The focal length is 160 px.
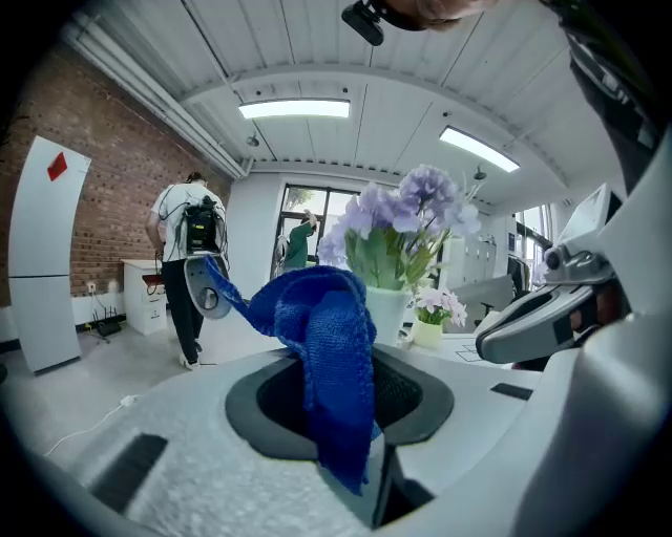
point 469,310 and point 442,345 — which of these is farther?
point 469,310

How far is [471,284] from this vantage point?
7.427 feet

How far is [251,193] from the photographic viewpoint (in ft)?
9.19

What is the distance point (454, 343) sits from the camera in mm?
471

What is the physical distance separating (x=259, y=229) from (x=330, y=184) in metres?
1.64

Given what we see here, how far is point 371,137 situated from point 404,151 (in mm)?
578

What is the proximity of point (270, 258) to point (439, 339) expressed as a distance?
290.6cm

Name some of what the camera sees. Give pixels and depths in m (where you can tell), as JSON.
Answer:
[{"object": "cloth", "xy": [330, 345], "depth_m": 0.068}, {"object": "pot", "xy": [385, 309]}]

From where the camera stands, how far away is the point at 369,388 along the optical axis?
0.07 m

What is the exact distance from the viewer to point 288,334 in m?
0.08

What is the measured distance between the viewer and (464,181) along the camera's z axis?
229.8cm

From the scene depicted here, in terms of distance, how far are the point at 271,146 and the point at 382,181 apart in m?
2.11

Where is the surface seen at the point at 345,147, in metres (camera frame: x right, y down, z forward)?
(0.156, -1.919, 2.192)

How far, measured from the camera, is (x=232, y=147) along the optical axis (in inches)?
86.22

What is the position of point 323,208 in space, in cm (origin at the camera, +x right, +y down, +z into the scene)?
(-25.0, -118.6, 309.6)

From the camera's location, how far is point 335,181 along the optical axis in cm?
284.0

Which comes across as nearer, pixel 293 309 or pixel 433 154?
pixel 293 309

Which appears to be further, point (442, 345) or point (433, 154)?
point (433, 154)
